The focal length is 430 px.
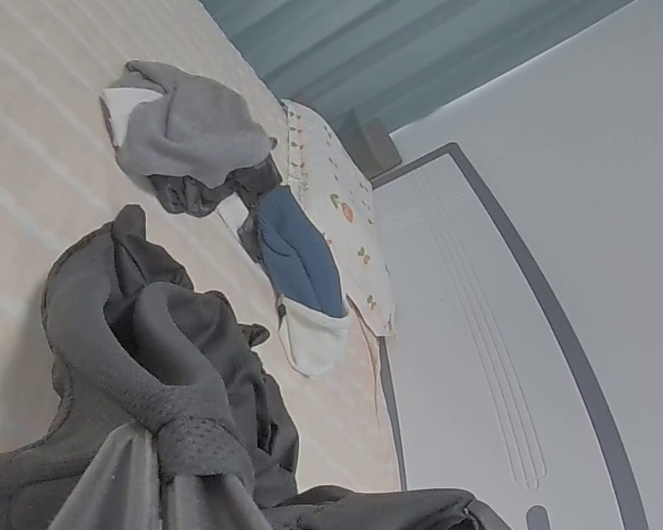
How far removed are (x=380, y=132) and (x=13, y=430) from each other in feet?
5.834

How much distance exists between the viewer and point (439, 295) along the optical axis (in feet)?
3.954

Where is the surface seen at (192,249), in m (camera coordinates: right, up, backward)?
(-0.169, 0.018, -0.520)

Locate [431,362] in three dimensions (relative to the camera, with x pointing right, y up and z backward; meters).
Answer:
(0.246, -0.231, -1.087)

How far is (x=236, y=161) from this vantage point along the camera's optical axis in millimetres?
522

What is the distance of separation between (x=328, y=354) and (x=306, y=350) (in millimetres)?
38

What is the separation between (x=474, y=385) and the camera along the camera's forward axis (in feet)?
3.301

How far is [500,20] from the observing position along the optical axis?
161.1 centimetres

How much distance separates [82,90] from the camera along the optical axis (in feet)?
1.339

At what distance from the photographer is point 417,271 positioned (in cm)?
128.9

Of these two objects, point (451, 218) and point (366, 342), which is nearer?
point (366, 342)

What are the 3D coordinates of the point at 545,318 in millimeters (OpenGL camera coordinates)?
(499, -127, -1032)

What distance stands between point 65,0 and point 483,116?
1.530m

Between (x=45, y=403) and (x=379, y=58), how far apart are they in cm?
171.8

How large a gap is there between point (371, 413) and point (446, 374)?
0.212 meters

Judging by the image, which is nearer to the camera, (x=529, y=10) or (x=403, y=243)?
(x=403, y=243)

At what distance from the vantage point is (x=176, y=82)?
0.525m

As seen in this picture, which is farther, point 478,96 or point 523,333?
point 478,96

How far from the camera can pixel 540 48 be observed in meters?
1.692

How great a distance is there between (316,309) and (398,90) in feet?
4.558

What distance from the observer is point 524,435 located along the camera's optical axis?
34.80 inches

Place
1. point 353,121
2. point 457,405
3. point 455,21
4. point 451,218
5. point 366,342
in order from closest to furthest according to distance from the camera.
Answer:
point 457,405 → point 366,342 → point 451,218 → point 455,21 → point 353,121

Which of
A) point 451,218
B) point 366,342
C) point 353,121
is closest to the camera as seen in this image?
point 366,342
